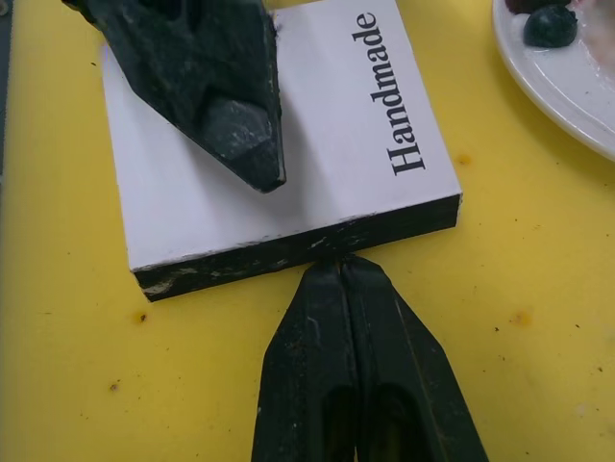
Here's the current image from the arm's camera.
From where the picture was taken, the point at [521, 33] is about 117 mm away.
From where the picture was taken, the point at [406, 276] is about 98 mm away.
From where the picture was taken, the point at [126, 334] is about 95 mm away.
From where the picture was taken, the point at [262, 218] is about 91 mm away.
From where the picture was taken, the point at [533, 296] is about 95 mm away.
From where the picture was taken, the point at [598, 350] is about 89 mm away.
